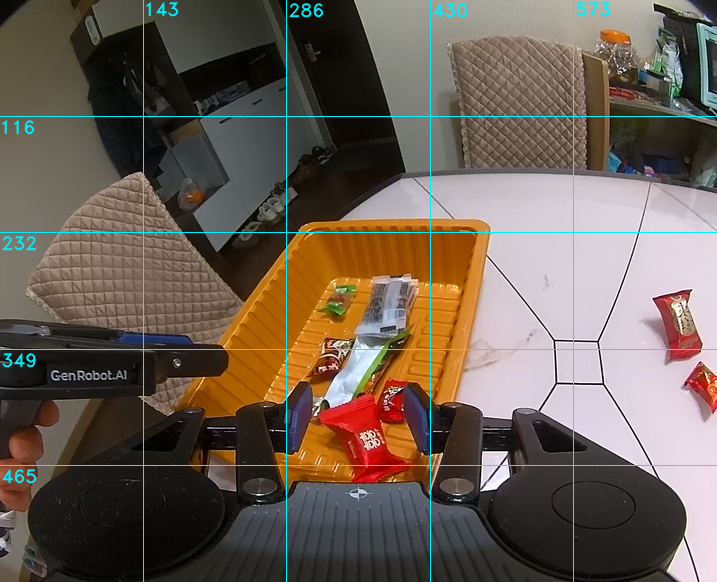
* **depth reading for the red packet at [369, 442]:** 220 mm
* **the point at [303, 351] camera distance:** 344 mm
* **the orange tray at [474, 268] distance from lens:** 263 mm
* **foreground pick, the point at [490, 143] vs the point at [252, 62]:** The point at [490, 143]
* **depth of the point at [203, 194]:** 1917 mm
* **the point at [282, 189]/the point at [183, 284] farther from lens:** The point at [282, 189]
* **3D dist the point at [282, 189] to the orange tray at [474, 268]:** 2404 mm
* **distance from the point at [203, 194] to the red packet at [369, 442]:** 2151 mm
